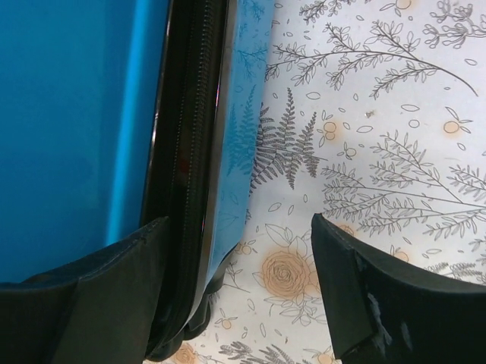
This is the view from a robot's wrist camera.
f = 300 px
- the surface at x=152, y=196 vs the floral bench at x=380, y=113 closest: The surface at x=152, y=196
- the surface at x=179, y=13 depth: 5.3 inches
- deeper of the surface at x=254, y=213 and the surface at x=406, y=52: The surface at x=254, y=213
- range delta the surface at x=452, y=134 minus the surface at x=214, y=197: 2.2 inches
